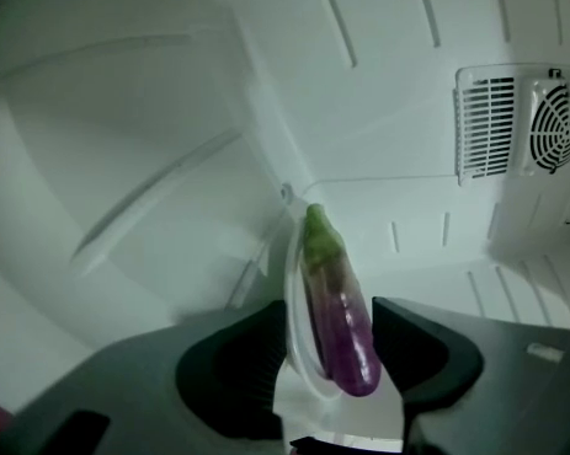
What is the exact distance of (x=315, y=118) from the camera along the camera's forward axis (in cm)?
12.8

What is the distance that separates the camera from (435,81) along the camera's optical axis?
8.1 centimetres

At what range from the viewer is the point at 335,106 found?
0.386 feet

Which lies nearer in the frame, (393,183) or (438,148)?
(438,148)

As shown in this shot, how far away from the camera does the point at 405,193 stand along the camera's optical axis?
0.498ft

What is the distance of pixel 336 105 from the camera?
0.383 ft

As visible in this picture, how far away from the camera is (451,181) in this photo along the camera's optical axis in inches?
5.10

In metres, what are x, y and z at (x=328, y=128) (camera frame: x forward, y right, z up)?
(0.131, 0.032, 0.078)

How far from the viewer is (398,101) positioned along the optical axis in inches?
3.94

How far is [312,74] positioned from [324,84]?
0.44 inches

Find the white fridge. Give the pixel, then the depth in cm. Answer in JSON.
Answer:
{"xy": [419, 84], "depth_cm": 8.6}

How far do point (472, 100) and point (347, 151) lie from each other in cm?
11.3

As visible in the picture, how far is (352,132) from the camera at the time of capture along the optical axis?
0.127 meters

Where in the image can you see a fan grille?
(536, 122)

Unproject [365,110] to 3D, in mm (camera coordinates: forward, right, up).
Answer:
(113, 56, 87)

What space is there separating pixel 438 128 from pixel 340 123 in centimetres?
8.0

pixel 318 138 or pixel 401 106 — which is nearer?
pixel 401 106

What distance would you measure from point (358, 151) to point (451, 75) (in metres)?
0.095

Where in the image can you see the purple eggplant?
(340,319)

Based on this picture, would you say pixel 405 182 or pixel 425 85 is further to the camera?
pixel 405 182
